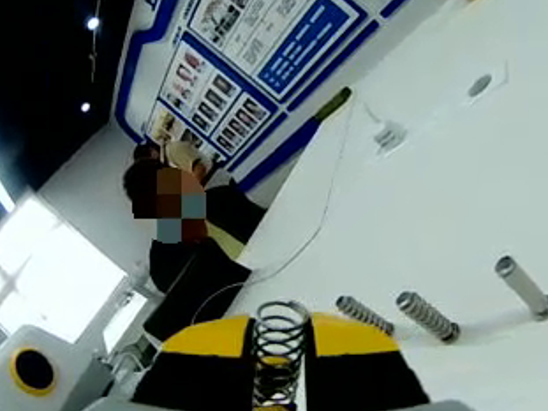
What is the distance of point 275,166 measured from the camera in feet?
12.793

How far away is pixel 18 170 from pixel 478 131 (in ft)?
17.146

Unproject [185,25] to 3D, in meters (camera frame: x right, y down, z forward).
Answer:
(-0.782, -1.536, 2.879)

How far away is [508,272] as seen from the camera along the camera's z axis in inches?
6.46

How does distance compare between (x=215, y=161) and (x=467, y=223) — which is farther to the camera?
(x=215, y=161)

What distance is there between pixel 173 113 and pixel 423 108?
3.799 metres

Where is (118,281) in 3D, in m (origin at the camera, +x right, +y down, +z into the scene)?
(-1.987, 1.039, 4.456)

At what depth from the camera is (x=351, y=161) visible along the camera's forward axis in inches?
27.44

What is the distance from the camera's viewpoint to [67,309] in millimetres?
4064

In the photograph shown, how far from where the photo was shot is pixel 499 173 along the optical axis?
296 mm

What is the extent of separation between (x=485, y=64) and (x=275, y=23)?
7.703 ft

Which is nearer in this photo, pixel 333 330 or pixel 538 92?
pixel 333 330

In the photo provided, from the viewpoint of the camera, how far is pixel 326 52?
2.491 metres

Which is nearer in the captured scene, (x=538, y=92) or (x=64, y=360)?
(x=64, y=360)

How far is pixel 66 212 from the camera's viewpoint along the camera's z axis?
4376 mm

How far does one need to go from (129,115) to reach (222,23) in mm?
2404

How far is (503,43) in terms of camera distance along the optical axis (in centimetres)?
42.3

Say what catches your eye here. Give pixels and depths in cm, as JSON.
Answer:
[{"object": "bare pin", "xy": [524, 286], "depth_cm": 16.7}]
